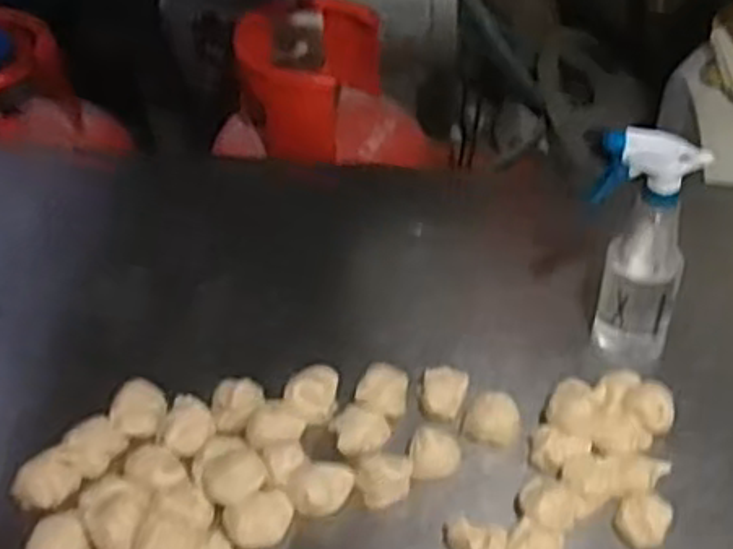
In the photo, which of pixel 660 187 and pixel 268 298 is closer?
pixel 660 187

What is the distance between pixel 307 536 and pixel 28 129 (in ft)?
2.618

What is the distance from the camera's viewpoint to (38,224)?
102.6cm

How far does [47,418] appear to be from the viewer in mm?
893

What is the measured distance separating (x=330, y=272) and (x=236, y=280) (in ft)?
0.301

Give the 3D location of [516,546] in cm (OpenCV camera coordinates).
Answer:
(11.4, 20.6, 72.3)

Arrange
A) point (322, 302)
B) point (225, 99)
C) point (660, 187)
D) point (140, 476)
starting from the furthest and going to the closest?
point (225, 99) > point (322, 302) > point (140, 476) > point (660, 187)

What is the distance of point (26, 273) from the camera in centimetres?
99.0

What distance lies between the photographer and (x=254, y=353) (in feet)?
3.046

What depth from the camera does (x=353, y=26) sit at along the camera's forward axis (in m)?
1.300

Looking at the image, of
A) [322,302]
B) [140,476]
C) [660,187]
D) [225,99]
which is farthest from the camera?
[225,99]

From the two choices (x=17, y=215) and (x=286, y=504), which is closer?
(x=286, y=504)

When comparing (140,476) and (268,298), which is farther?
(268,298)

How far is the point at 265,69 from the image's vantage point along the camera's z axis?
1.212 m

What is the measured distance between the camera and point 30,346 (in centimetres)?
93.6

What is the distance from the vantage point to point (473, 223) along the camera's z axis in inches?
40.01

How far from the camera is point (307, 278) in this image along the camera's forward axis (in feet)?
3.191

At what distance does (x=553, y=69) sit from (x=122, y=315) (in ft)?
4.543

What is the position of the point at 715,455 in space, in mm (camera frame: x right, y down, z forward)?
(300, 157, 794)

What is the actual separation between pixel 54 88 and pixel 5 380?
1.856 ft

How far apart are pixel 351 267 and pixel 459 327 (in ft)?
0.431

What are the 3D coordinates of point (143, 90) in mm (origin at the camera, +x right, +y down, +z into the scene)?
(-444, -379, 2095)

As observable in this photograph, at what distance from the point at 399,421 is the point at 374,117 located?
0.606 m
